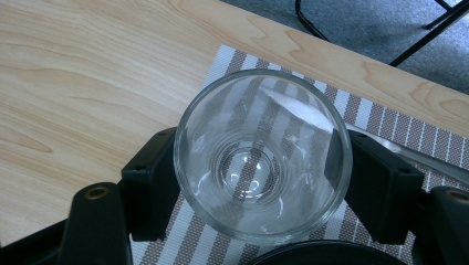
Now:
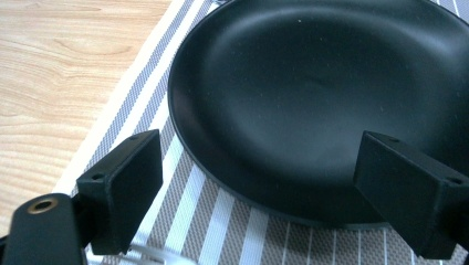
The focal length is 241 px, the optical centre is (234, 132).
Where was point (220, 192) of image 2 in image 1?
out of view
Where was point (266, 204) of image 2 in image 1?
out of view
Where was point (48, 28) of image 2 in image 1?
out of view
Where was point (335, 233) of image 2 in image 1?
out of view
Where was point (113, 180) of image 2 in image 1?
on the gripper
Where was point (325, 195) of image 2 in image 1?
out of view
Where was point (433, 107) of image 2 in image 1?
out of view
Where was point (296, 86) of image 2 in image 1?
out of view
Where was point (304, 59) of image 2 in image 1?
out of view
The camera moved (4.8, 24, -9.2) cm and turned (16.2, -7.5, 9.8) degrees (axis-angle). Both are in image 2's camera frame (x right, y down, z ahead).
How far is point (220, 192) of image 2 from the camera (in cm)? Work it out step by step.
In image 1: out of view, so can't triangulate
Depth by eye ~ 15.5 cm
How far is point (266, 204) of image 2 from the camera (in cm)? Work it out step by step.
In image 1: out of view, so can't triangulate
Depth by eye ~ 12.2 cm
